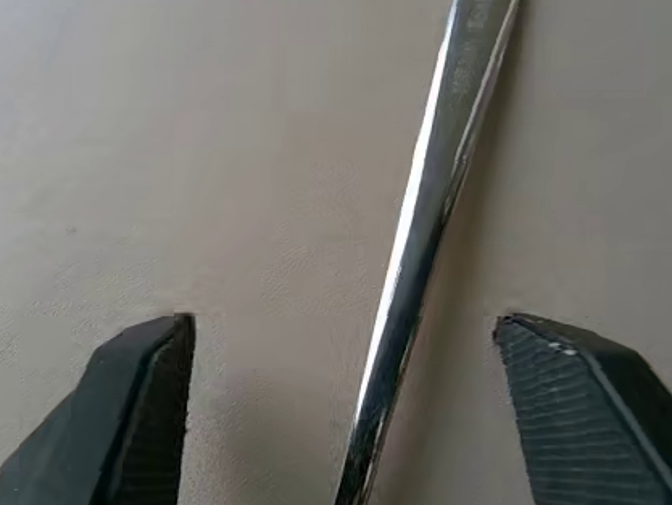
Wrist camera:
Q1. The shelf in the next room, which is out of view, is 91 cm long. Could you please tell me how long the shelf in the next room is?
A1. The shelf is 91 cm long.

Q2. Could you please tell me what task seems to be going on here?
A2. Possibly grasping a shiny object

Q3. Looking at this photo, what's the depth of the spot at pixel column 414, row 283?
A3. 111 millimeters

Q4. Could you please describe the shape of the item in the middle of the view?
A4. It is long, narrow and nearly straight.

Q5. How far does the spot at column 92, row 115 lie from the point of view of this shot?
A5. 137 millimeters

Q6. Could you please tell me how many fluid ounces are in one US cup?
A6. 8 US fluid ounces

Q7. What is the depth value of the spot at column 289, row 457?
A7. 98 millimeters

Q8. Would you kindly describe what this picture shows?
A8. A long, shiny, silver-coloured object lies on a plain greyish-beige surface between two black gripper fingers.

